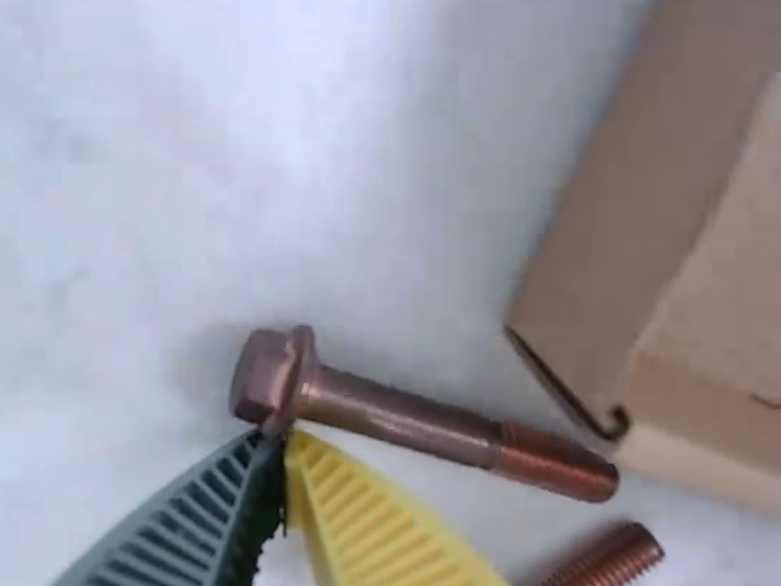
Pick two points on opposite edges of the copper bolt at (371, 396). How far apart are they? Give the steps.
Real span ≈ 6.6 cm
Edges: (238, 368), (567, 439)
Apparent span = √((567 - 238)² + (439 - 368)²) = 337 px
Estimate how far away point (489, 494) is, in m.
0.13
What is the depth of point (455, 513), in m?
0.13
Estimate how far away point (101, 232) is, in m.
0.12
